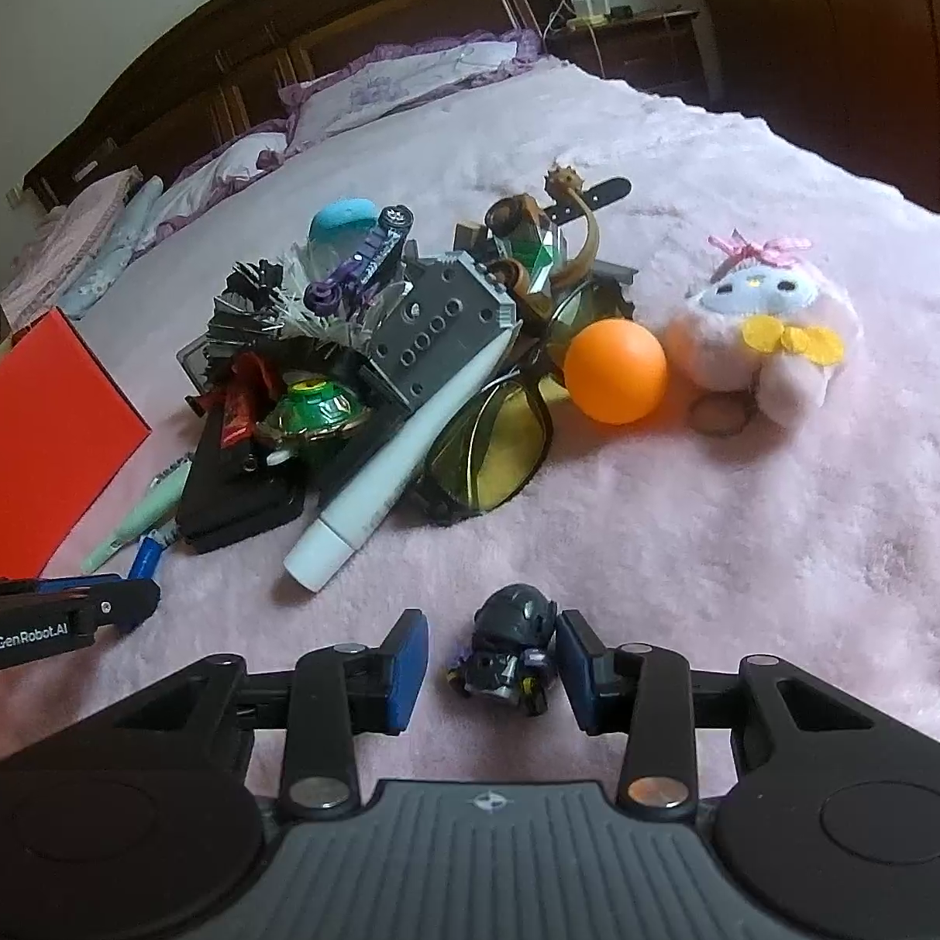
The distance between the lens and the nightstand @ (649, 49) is 126.9 cm.
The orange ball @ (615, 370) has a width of 4.0 cm.
